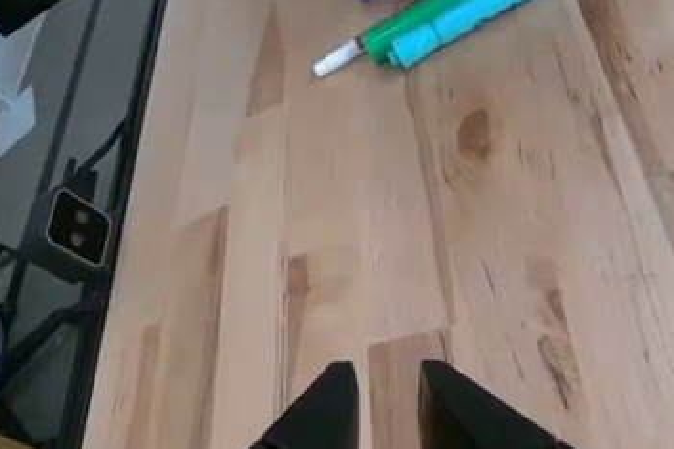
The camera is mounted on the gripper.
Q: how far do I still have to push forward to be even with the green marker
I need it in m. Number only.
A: 0.297
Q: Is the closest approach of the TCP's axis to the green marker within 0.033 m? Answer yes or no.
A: no
